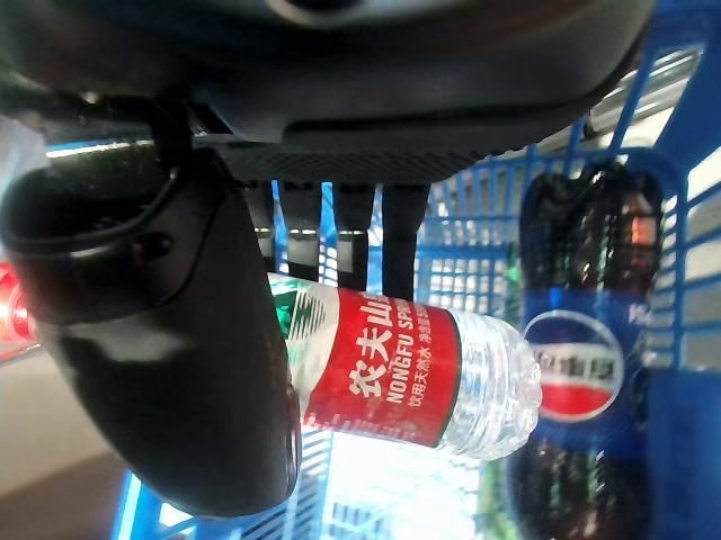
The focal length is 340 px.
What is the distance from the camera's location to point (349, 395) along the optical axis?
2.95 inches

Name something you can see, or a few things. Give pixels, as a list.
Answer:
- dark cola bottle [580, 360]

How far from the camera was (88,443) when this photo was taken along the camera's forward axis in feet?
1.192

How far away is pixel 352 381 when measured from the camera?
0.075 metres

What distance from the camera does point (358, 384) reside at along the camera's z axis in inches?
2.94
